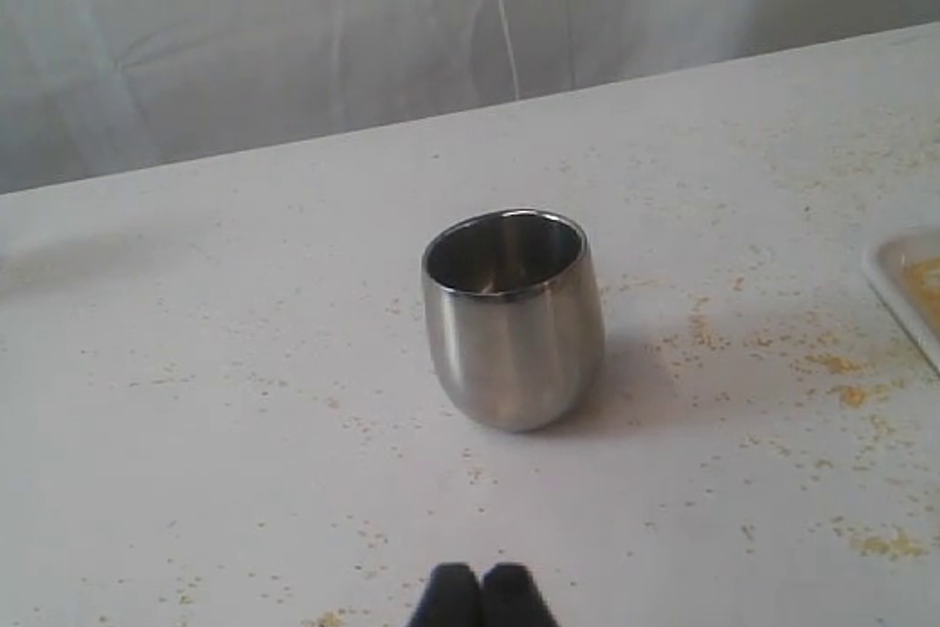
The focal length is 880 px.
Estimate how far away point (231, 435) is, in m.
0.405
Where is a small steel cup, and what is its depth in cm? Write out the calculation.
Pixel: (508, 274)
Endpoints: (500, 211), (528, 429)
Size in pixels = √((528 - 500)² + (429 - 211)²) = 220 px
True size ≈ 9.4 cm
Depth = focal length · true size / size in pixels = 880 · 9.4 / 220 = 37.6 cm
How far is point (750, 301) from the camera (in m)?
0.426
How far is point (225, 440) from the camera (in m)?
0.402
